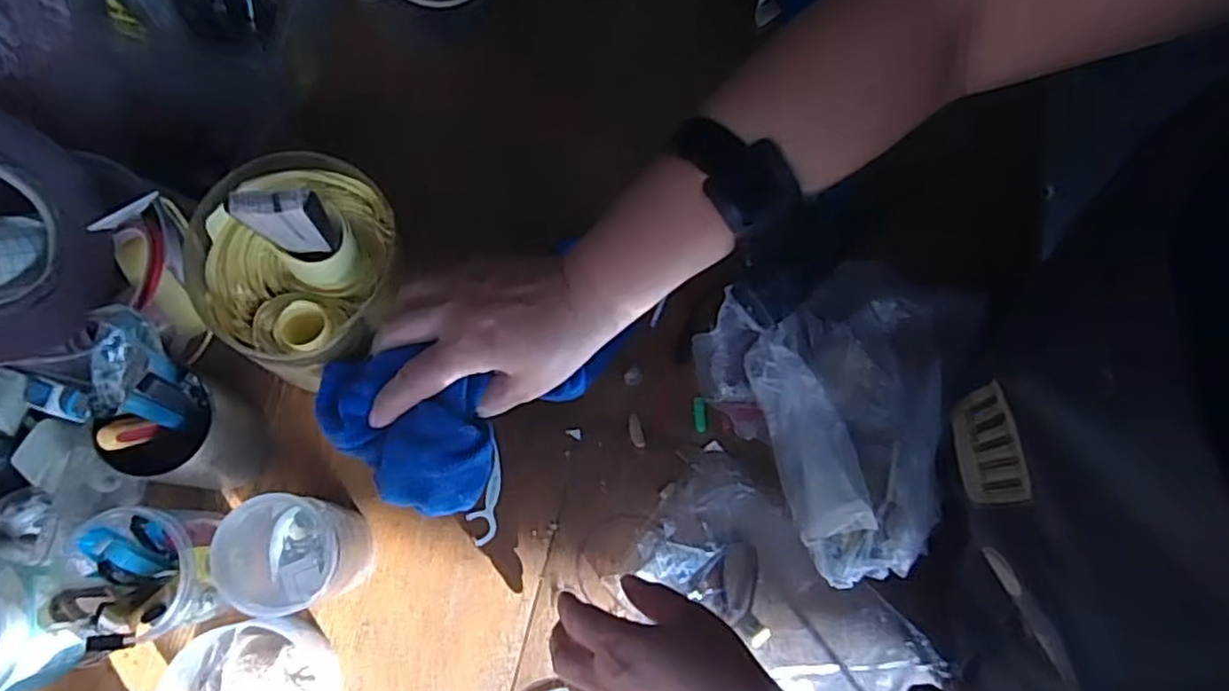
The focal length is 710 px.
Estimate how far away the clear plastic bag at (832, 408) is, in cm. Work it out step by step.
Opposite edges: (842, 268), (840, 588)
True span ≈ 20.6 cm
Span in pixels = sqrt((842 - 840)^2 + (588 - 268)^2) = 320 px
Distance = focal length * true span / span in pixels = 710 * 20.6 / 320 = 45.7 cm
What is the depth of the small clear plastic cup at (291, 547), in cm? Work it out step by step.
Opposite edges: (208, 554), (374, 555)
True span ≈ 10.1 cm
Span in pixels = sqrt((374 - 208)^2 + (555 - 554)^2) = 166 px
Distance = focal length * true span / span in pixels = 710 * 10.1 / 166 = 43.2 cm
